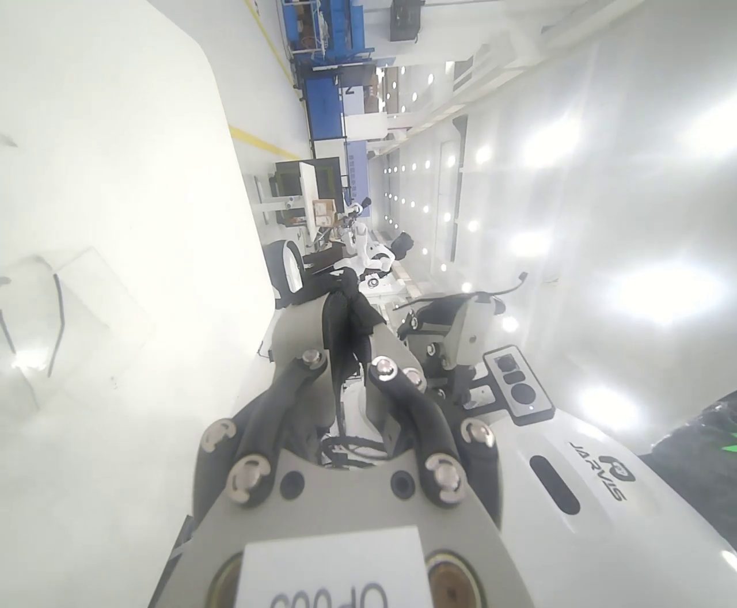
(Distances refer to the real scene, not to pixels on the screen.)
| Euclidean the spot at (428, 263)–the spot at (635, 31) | 4.6 m |
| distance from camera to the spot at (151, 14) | 0.4 m |
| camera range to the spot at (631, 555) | 0.3 m |
